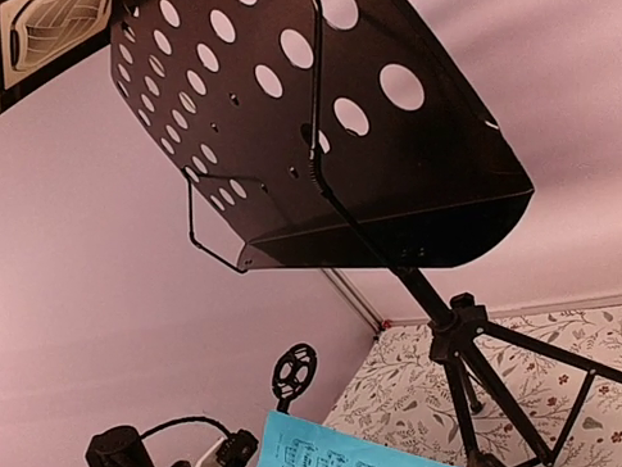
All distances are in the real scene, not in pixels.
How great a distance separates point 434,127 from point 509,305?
69.7 centimetres

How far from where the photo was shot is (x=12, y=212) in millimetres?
699

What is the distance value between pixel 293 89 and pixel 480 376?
12.80 inches

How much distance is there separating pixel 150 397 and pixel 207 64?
2.312 ft

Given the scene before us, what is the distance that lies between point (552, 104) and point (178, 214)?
0.719 metres

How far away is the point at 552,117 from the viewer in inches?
19.51

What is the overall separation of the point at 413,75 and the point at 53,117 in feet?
2.806

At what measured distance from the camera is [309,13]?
6.83 inches

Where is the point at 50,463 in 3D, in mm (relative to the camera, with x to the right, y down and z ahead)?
(-492, 419, 637)

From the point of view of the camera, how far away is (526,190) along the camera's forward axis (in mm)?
156

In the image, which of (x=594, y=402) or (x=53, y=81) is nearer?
(x=594, y=402)

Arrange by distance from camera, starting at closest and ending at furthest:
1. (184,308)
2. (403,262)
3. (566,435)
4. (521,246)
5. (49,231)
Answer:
(403,262)
(566,435)
(521,246)
(49,231)
(184,308)

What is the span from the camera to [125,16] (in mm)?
307

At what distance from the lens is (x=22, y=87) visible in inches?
108.38

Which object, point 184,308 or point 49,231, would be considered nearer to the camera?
point 49,231

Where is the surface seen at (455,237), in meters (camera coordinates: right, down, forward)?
(0.062, 0.002, 0.182)

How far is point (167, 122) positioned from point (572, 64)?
465mm

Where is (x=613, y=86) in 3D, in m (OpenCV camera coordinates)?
(0.358, -0.181, 0.415)

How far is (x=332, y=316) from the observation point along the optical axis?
3.414ft

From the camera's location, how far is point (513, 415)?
16.02 inches

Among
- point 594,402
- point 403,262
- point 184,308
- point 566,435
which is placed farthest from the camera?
point 184,308

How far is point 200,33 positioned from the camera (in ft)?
0.821

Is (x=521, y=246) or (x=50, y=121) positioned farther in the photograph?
(x=50, y=121)
